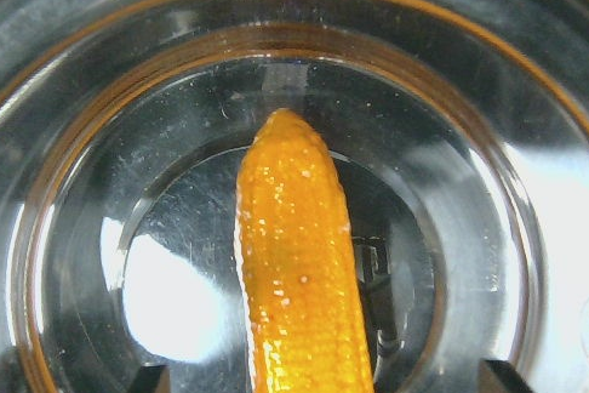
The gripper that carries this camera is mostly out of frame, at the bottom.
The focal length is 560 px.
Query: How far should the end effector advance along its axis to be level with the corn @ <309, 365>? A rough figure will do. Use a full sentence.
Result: Ignoring sideways offset, the corn @ <309, 365> is ahead of the fingertips along the approach axis by 2 centimetres.
